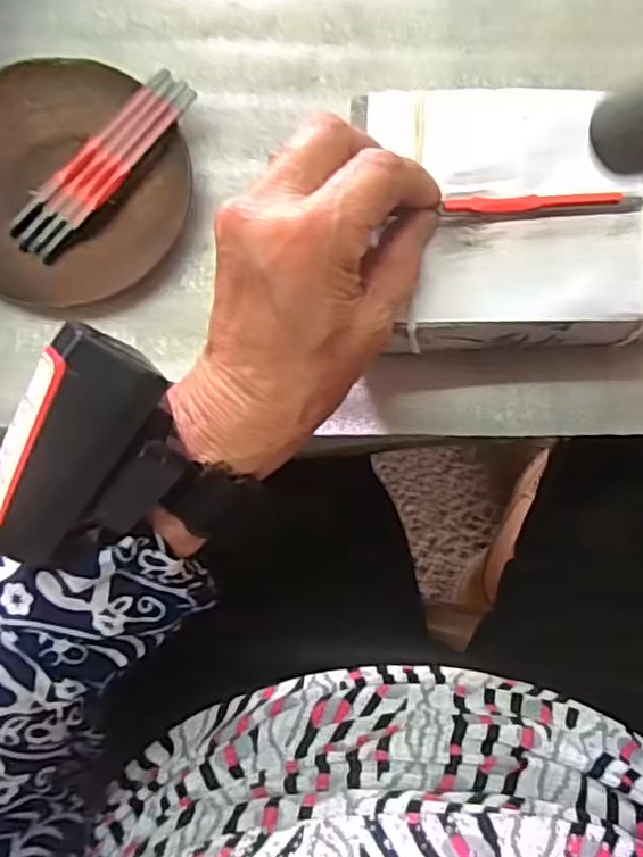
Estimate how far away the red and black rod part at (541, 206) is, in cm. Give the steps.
Opposite edges: (440, 209), (641, 205)
Real size ≈ 8.0 cm
Size in the image = sqrt((641 - 440)^2 + (209 - 205)^2) = 201 px
Focal length ≈ 710 px
Distance = focal length * real size / size in the image = 710 * 8.0 / 201 = 28.3 cm
